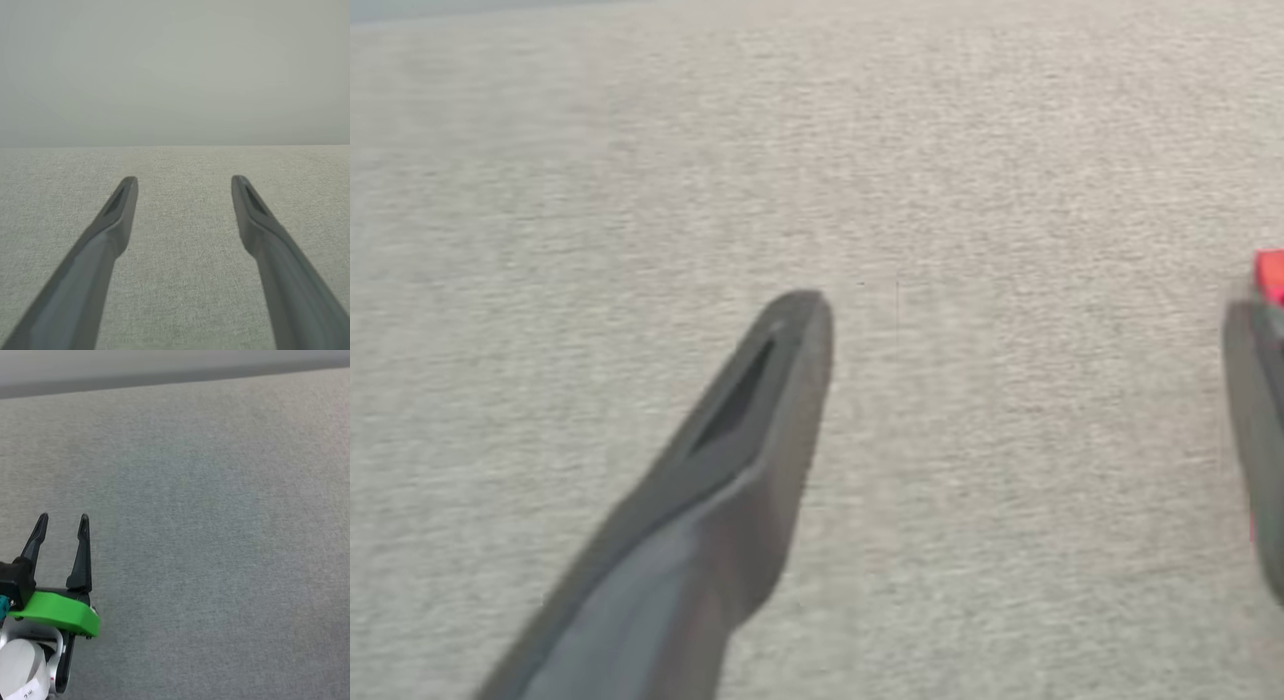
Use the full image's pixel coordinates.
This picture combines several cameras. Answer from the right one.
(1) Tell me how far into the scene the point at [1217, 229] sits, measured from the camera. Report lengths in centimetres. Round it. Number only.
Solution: 25
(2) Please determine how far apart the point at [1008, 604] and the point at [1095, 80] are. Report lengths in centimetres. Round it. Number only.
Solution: 19
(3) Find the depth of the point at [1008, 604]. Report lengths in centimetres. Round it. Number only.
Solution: 18
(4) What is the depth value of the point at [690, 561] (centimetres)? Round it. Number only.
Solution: 8
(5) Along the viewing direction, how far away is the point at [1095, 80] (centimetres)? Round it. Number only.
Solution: 30
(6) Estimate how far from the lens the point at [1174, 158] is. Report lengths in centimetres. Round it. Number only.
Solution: 27
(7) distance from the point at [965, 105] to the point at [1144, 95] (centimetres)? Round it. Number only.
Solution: 6
